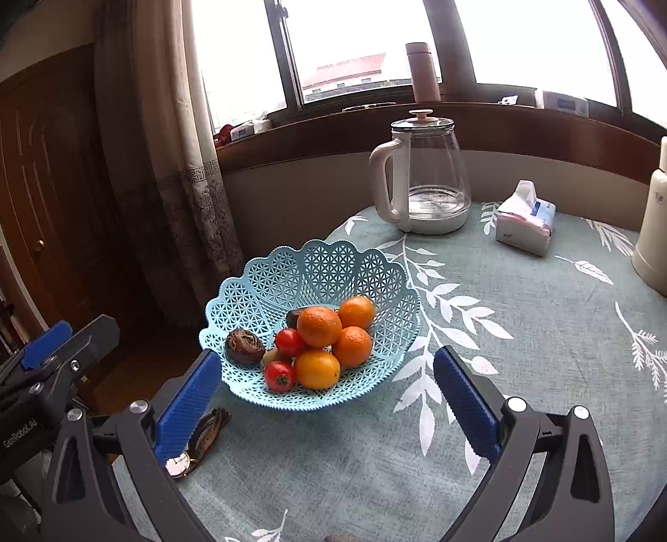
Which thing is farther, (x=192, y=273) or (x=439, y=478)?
(x=192, y=273)

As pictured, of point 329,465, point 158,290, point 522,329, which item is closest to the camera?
point 329,465

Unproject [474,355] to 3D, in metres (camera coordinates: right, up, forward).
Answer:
(0.139, -0.082, 0.225)

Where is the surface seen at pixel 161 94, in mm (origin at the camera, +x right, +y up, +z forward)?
(-654, 683, 688)

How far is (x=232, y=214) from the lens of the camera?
1.021 metres

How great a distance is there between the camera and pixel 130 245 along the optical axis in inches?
49.70

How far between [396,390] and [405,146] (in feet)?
1.122

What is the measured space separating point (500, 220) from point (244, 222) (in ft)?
2.994

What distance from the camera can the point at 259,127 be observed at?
0.782 m

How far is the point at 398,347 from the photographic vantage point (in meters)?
0.224

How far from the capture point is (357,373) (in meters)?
0.233

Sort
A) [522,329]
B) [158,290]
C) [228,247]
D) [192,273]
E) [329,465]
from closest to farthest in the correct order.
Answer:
1. [329,465]
2. [522,329]
3. [228,247]
4. [192,273]
5. [158,290]

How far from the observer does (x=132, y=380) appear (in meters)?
1.126

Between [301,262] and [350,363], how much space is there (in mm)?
153

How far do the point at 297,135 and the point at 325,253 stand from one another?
537 mm

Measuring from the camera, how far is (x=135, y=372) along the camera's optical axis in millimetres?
1178

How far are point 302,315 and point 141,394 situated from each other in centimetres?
144.1

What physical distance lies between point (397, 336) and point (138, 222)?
143.4 centimetres

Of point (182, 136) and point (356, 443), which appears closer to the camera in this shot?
point (356, 443)

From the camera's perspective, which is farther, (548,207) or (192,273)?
(192,273)

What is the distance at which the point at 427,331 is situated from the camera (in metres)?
0.265

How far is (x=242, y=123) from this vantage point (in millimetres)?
883

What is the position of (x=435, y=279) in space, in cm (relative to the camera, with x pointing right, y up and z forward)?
(13.3, -1.1, 32.7)
